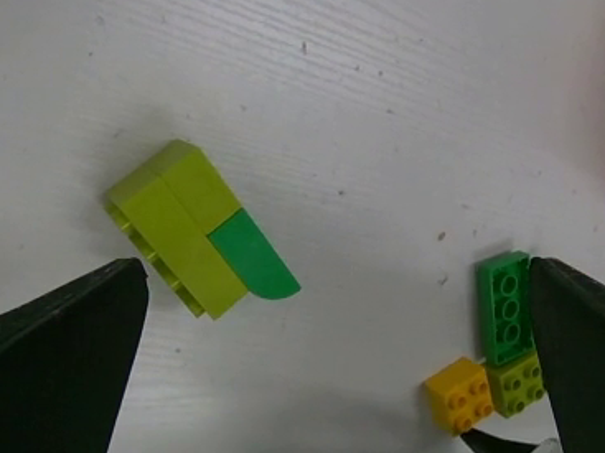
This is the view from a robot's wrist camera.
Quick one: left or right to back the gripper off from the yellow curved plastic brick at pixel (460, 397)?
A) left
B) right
A) left
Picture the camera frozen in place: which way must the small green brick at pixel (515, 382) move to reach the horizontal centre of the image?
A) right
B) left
B) left
